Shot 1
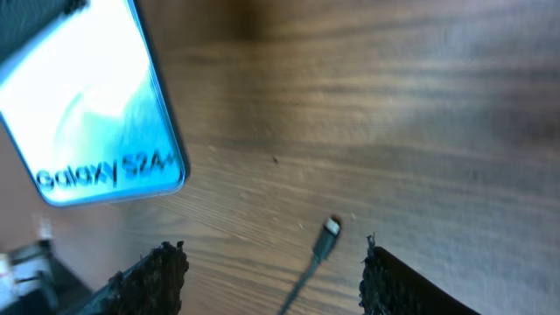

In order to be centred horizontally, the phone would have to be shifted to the right.
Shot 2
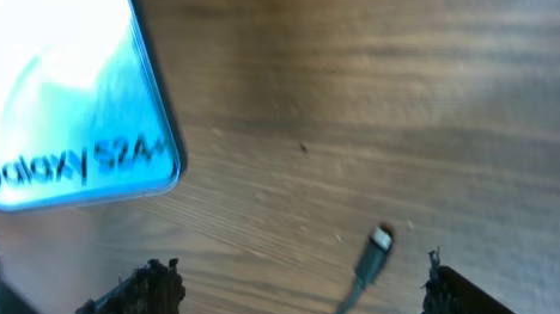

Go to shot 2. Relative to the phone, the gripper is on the right.
